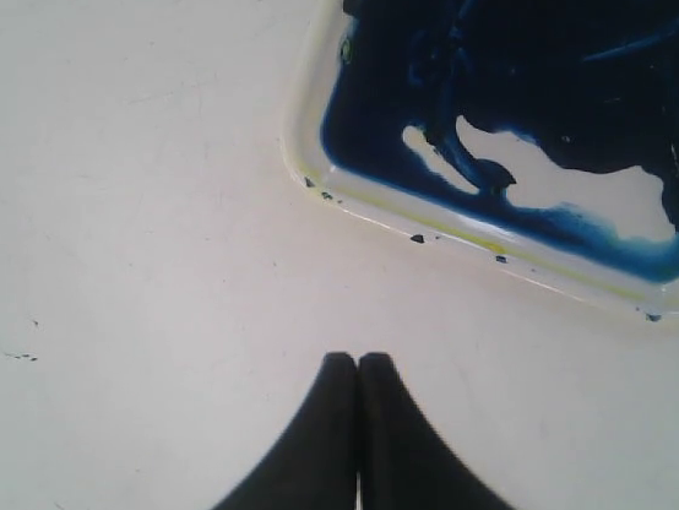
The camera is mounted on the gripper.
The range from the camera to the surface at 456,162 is 243mm.
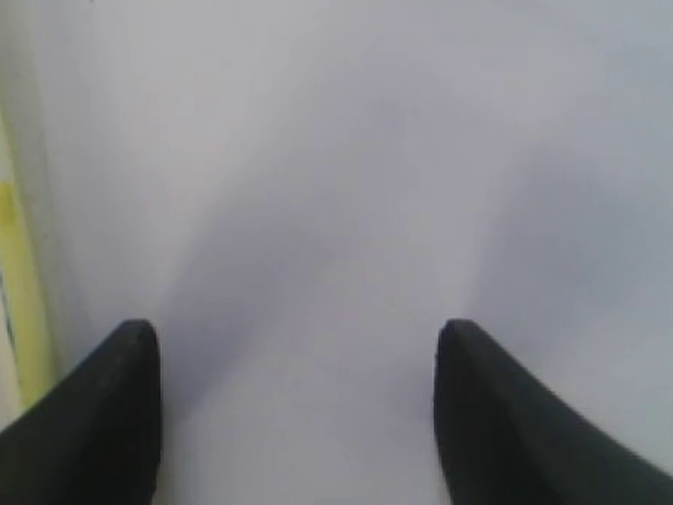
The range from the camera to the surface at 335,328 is 135mm.
